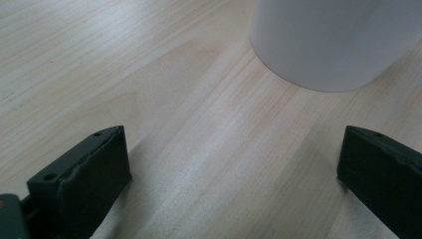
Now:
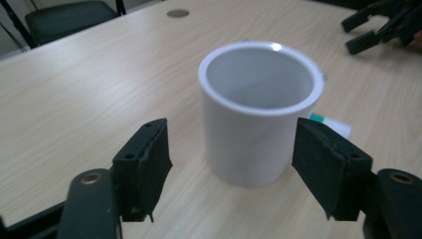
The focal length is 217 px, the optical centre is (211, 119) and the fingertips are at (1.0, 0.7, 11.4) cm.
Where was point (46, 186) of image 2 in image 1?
out of view
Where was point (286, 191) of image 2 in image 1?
[391, 99]
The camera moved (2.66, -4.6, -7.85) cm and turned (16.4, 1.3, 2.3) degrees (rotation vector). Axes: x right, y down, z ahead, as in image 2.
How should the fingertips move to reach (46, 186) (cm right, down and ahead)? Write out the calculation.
In image 1: out of view, so can't triangulate
Depth ≈ 19.9 cm
Right of the camera ≈ -15.3 cm
Down from the camera ≈ 6.2 cm
From the fingertips = (right, down, depth) − fingertips = (-15.3, 6.2, 19.9) − (1.0, 0.7, 11.4) = (-16.3, 5.5, 8.5) cm
Would closing now pinch that exact spot? no
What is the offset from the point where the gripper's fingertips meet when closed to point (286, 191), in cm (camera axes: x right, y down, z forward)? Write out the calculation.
In image 1: (391, 99)
Lens distortion: small
Corrected for the turn = (391, 99) rotated by (-16.4, -1.3, -2.3) degrees = (385, 154)
Disparity in x = 385 − 286 = 99 px
Pixels from centre = 385 − 211 = 174 px
Depth = (focal length × move right − pixels from centre × move ahead) / disparity = (217 × 2.66 − 174 × (-7.85)) / 99 = (577.22 − (-1365.9)) / 99 = 1943.12 / 99 = 19.6 cm
Right of the camera = (x − centre x) × depth / focal length = (286 − 211) × 19.6 / 217 = 6.8 cm
Down from the camera = (y − centre y) × depth / focal length = (191 − 119) × 19.6 / 217 = 6.5 cm
From the fingertips = (right, down, depth) − fingertips = (6.8, 6.5, 19.6) − (1.0, 0.7, 11.4) = (5.8, 5.8, 8.2) cm
Would closing now pinch that exact spot? no
